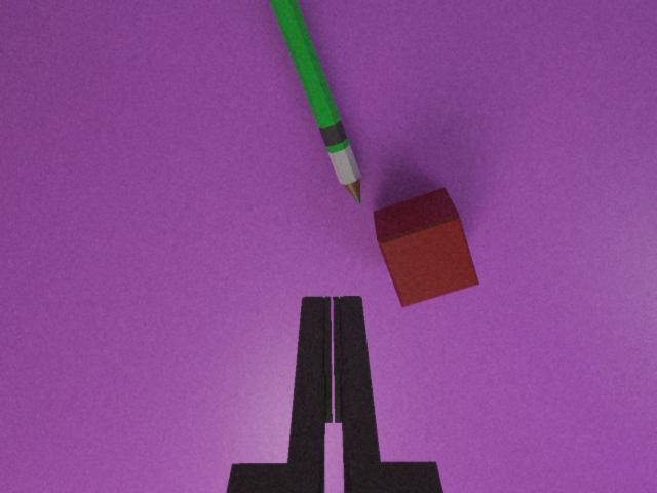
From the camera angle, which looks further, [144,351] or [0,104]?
[144,351]

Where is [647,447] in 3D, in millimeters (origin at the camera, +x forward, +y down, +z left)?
(313, 118, -187)

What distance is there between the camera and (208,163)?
24.3 centimetres

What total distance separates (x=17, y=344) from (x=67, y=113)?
13.6 centimetres

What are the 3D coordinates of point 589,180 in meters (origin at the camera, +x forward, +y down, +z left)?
(0.243, -0.030, -0.119)

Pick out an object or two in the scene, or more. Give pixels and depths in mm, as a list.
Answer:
- cube (425, 248): 221 mm
- pencil (317, 93): 219 mm

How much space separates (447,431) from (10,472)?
27.1 cm

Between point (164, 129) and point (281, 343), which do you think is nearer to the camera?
point (164, 129)

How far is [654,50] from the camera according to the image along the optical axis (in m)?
0.218

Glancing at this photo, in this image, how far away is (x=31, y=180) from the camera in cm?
24.8

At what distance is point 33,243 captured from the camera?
26.3 centimetres

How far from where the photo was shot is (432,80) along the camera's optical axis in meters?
0.225

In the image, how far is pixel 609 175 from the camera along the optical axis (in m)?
0.242

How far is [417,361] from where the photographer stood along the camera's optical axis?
0.949ft

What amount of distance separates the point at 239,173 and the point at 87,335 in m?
0.127

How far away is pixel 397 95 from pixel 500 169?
5.8 centimetres

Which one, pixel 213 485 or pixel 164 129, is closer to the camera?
pixel 164 129

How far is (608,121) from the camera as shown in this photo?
23.1 cm
